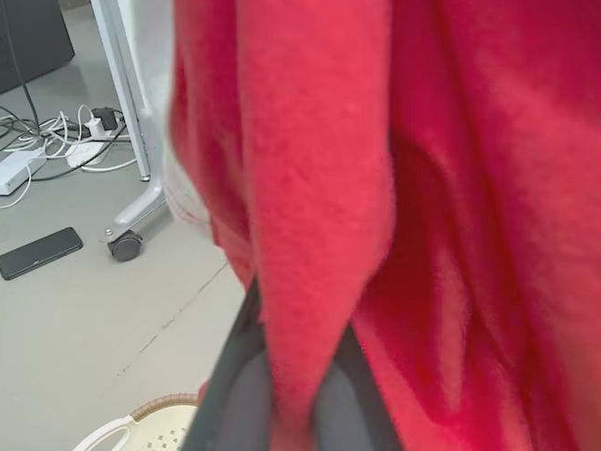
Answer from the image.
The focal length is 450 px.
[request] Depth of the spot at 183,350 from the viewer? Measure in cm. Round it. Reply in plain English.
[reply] In camera coordinates, the spot at 183,350 has a depth of 70 centimetres.
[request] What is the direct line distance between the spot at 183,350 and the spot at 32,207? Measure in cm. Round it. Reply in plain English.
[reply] As the crow flies, the spot at 183,350 to the spot at 32,207 is 63 centimetres.
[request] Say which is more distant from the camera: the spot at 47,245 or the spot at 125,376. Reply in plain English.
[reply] Of the pair the spot at 47,245 and the spot at 125,376, the one farther out is the spot at 47,245.
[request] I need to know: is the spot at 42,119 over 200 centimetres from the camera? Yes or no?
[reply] no
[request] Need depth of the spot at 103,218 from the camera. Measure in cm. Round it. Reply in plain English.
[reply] The distance from the camera to the spot at 103,218 is 100 centimetres.
